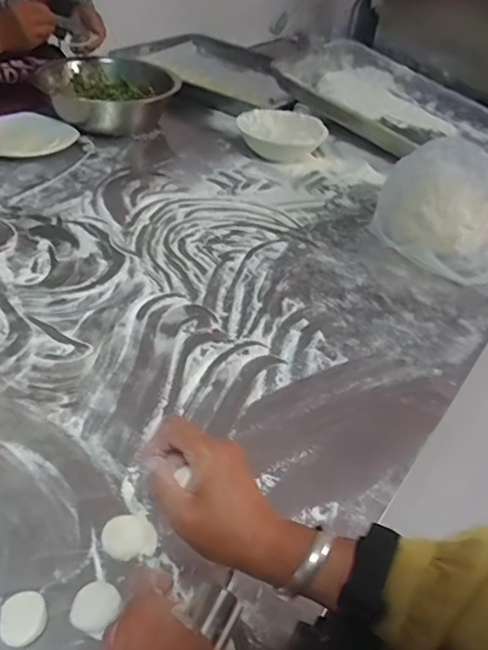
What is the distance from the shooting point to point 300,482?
520mm

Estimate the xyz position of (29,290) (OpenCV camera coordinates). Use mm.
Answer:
(-277, -44, 711)

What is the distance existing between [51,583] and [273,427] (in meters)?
0.260

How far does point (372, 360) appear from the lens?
0.674m

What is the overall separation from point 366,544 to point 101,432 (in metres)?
0.294

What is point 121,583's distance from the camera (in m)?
0.422

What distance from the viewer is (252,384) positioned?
2.040 ft

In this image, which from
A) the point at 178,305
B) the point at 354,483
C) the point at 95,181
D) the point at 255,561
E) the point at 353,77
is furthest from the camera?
the point at 353,77

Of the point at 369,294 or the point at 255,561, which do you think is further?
the point at 369,294

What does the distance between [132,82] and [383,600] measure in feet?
3.980

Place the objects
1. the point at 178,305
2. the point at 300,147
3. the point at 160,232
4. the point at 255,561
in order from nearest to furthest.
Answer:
1. the point at 255,561
2. the point at 178,305
3. the point at 160,232
4. the point at 300,147

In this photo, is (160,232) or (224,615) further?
(160,232)

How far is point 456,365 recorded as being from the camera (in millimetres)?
689

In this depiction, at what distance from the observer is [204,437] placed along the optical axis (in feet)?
1.217

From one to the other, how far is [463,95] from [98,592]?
139.7 centimetres

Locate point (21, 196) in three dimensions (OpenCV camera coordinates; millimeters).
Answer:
(-360, -208, 905)

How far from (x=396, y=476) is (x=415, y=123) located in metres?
1.033

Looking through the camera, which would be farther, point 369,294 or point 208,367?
point 369,294

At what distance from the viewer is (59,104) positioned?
1.091m

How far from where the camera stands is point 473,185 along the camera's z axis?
35.68 inches

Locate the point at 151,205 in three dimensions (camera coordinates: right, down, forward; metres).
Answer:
(-0.153, -0.195, 0.919)

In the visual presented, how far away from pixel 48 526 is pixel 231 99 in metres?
1.083

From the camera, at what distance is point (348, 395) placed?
0.622 m
